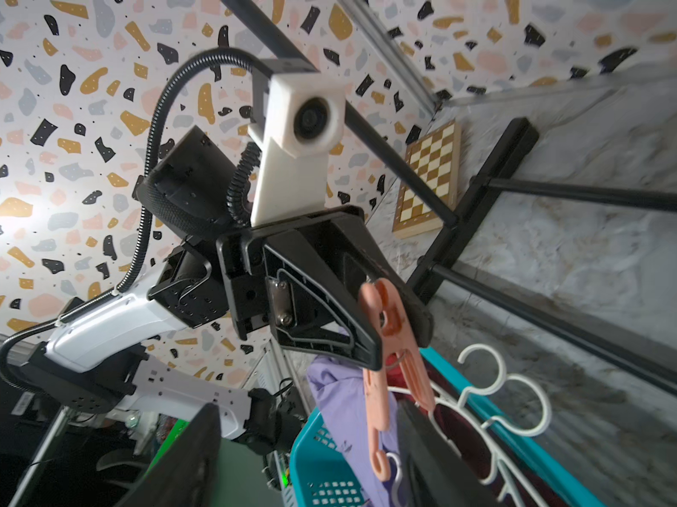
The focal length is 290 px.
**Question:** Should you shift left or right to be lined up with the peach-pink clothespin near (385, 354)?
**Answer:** Right.

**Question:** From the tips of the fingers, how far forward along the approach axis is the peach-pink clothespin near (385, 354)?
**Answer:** 0.027 meters.

